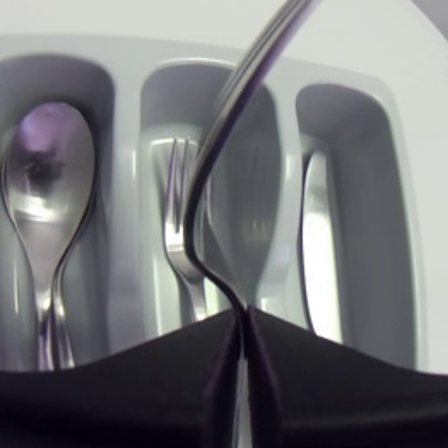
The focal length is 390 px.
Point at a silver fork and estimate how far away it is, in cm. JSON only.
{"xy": [182, 158], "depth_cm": 18.9}
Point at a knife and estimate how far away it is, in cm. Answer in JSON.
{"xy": [318, 236], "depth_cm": 21.1}
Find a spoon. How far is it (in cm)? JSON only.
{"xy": [48, 165], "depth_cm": 14.6}
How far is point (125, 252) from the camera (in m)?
0.137
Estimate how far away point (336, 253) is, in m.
0.211
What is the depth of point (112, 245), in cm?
13.5
